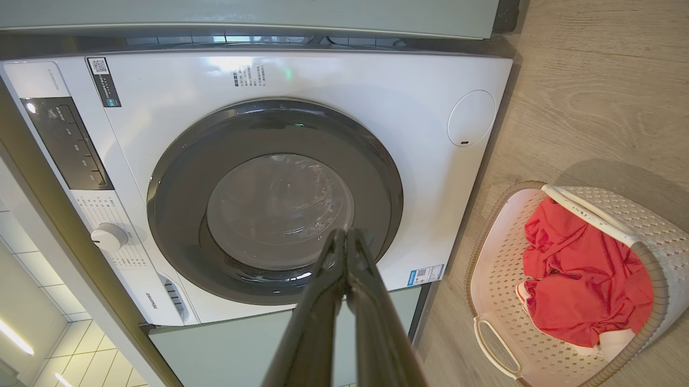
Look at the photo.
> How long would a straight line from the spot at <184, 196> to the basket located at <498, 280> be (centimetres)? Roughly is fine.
They're about 60cm apart.
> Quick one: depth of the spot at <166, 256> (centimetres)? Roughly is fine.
51cm, roughly.
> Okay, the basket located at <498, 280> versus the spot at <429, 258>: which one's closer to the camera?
The basket located at <498, 280>, I think.
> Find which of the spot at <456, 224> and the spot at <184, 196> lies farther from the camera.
I think the spot at <456, 224>.
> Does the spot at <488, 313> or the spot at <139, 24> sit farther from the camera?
My answer is the spot at <488, 313>.
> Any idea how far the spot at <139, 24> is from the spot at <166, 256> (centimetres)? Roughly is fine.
I'd say 39cm.
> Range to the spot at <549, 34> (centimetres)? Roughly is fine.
Its depth is about 46cm.
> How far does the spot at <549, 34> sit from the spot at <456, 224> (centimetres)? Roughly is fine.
Looks like 45cm.
